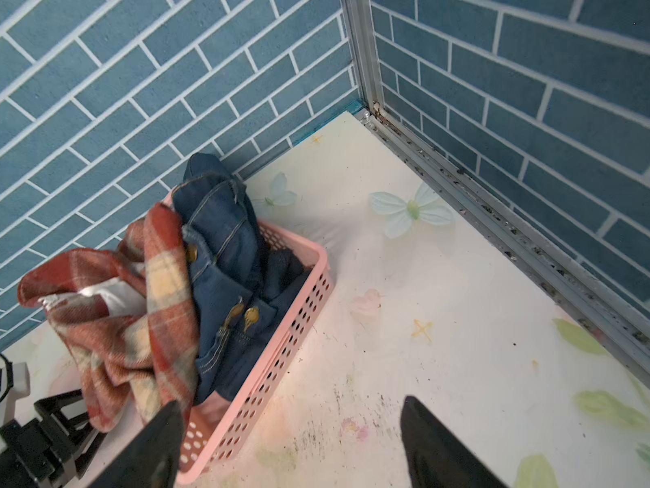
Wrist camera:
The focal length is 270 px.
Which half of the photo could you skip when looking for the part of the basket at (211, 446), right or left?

right

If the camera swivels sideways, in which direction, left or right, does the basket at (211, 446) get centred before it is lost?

left

